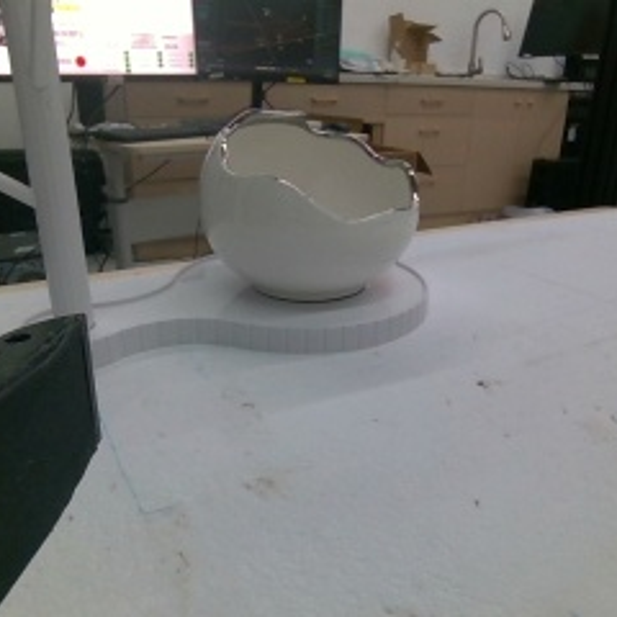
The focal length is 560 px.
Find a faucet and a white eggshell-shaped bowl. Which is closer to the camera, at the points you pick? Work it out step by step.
Faucet: pixel (474, 70), depth ~ 317.5 cm
White eggshell-shaped bowl: pixel (307, 201), depth ~ 28.9 cm
Comparison: 28.9 < 317.5
Closer: white eggshell-shaped bowl
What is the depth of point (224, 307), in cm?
32.7
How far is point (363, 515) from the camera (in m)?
0.19
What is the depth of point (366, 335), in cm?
31.2
